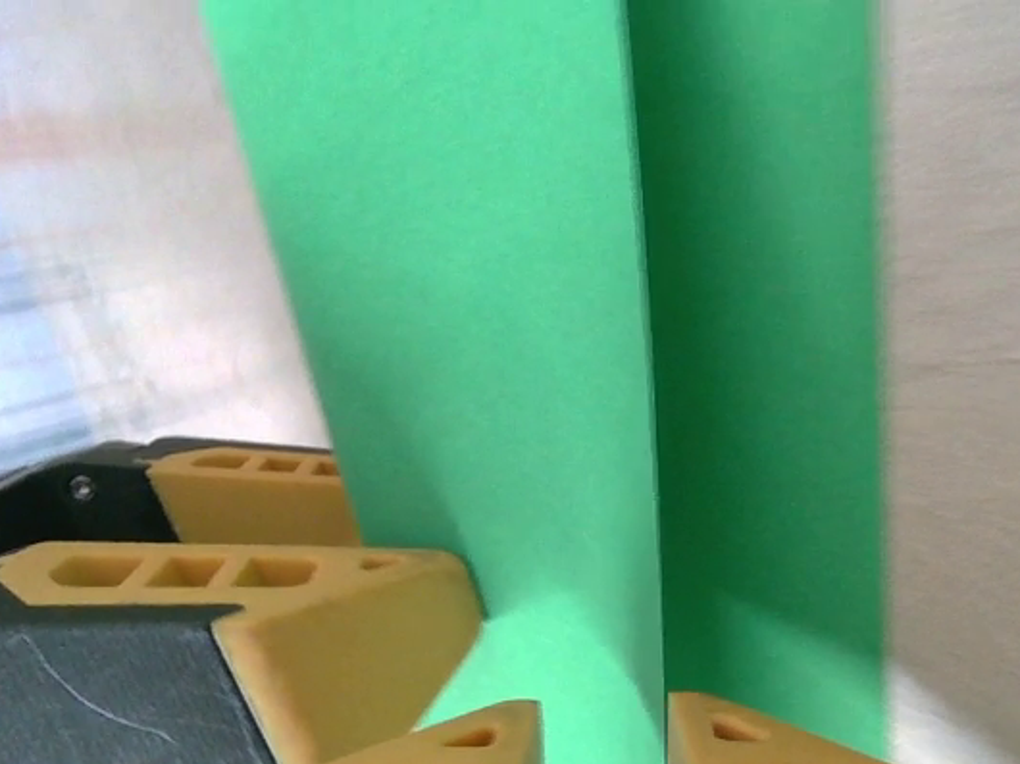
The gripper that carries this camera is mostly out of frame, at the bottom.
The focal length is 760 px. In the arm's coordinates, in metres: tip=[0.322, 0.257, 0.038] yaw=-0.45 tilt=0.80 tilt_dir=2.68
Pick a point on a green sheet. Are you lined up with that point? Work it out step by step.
Green sheet: pixel (441, 149)
Where the gripper would land if it went straight down: (734, 637)
Gap right in the image ≈ -0.041 m
Gap up in the image ≈ 0.065 m
Image right, in the arm's axes = (cos(yaw), sin(yaw)) = (cos(-0.45), sin(-0.45)) = (0.900, -0.435)
Image up, in the arm's axes = (-sin(yaw), cos(yaw)) = (0.435, 0.900)
Move = gap right × image right + gap up × image up = -0.041 × (0.900, -0.435) + 0.065 × (0.435, 0.900) = (-0.009, 0.076) m
Target = tip + move = (0.322, 0.257) + (-0.009, 0.076) = (0.313, 0.333) m
Length of the move = √((-0.009)² + 0.076²) = 0.077 m
Lined up (within 0.02 m)? 0.077 ≥ 0.02, so no
